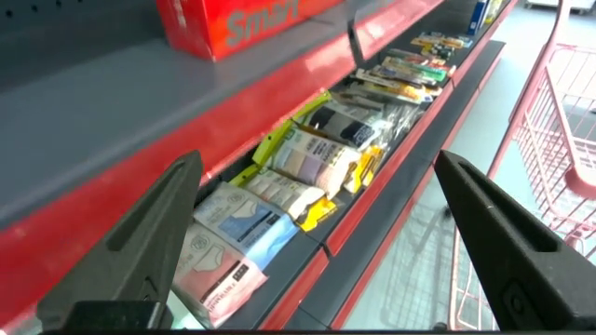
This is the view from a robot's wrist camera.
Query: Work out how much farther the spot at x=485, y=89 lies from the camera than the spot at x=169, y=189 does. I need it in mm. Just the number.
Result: 1918
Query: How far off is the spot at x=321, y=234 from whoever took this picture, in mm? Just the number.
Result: 641
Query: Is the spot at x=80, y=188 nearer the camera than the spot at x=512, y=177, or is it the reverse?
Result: spot at x=80, y=188
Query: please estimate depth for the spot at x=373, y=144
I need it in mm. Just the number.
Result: 741
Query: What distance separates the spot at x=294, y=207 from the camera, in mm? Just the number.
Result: 642
